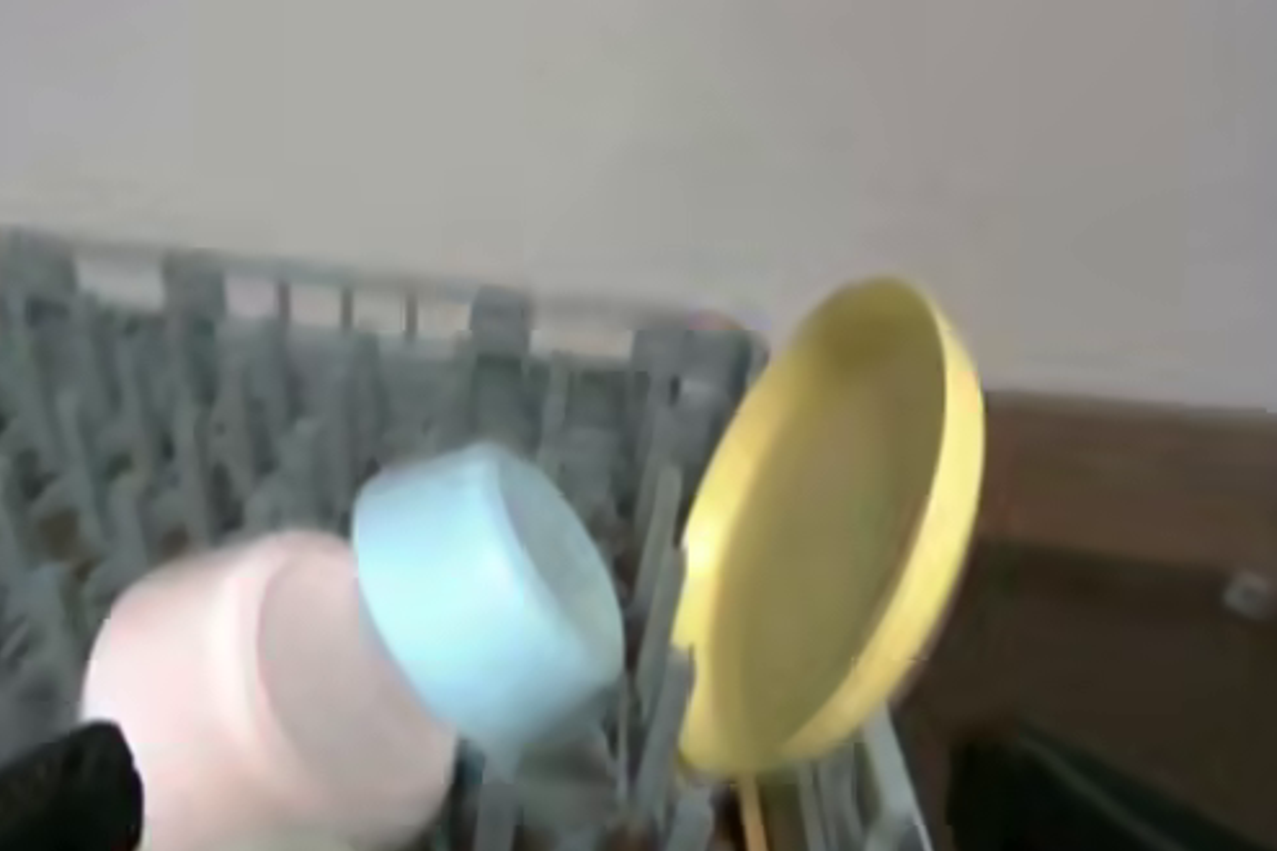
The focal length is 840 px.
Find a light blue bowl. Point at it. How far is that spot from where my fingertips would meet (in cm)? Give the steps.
Where the fingertips would meet: pixel (521, 762), depth: about 9.5 cm
Light blue bowl: pixel (491, 604), depth: about 25.6 cm
Forward = object depth - fingertip depth = 25.6 - 9.5 = 16.1 cm
Right of the fingertips: about -1.1 cm
Down from the fingertips: about 0.9 cm
Straight-line distance = sqrt(forward^2 + right^2 + down^2) = sqrt(16.1^2 + (-1.1)^2 + 0.9^2) = 16.2 cm
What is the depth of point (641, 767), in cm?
29.3
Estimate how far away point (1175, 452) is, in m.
0.611
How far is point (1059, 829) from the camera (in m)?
0.071
